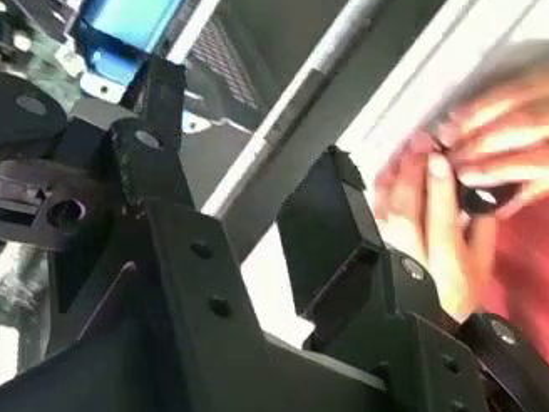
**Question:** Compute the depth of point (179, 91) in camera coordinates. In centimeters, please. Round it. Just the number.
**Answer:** 14

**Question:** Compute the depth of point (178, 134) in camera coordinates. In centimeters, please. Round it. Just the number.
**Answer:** 12

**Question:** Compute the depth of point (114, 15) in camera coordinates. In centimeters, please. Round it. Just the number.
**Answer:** 21

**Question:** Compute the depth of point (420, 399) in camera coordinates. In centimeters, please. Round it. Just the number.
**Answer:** 9

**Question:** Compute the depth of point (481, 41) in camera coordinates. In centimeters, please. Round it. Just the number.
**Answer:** 46

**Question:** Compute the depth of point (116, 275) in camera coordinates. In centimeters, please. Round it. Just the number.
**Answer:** 9

